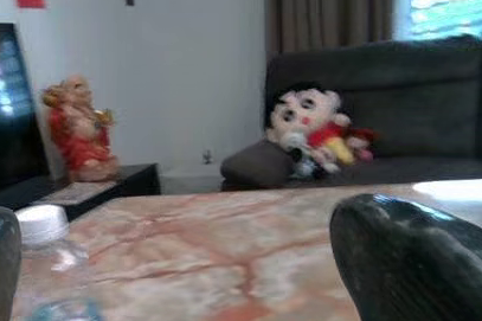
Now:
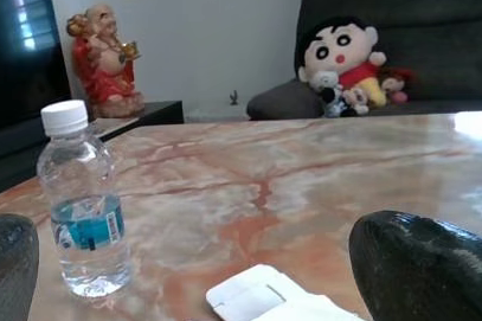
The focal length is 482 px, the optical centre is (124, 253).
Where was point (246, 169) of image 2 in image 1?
[228, 249]
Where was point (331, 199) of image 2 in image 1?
[317, 284]
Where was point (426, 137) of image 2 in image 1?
hidden
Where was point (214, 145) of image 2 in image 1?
[193, 219]
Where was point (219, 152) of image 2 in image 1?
[199, 228]
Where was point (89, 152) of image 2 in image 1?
[65, 259]
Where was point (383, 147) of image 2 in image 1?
hidden
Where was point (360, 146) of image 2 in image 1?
hidden
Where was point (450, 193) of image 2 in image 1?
hidden
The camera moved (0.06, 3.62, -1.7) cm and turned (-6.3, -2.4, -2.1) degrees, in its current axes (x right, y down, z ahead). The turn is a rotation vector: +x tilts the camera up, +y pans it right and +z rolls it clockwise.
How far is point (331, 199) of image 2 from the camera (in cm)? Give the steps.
Same point in image 1: (317, 284)
Lens distortion: small
Without the rotation = (317, 284) rotated by (6.3, 2.4, 2.1) degrees = (340, 239)
Shift in y = 239 − 199 = 40 px
Pixels from centre = 239 − 253 = -14 px
Depth = (focal length × move down − pixels from centre × move ahead) ÷ shift = (482 × 3.62 − (-14) × (-1.7)) ÷ 40 = (1744.84 − 23.8) ÷ 40 = 1721.04 ÷ 40 = 43.0 cm
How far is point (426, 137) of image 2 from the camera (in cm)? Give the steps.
Same point in image 1: hidden, so can't triangulate
Depth ≈ 55.4 cm
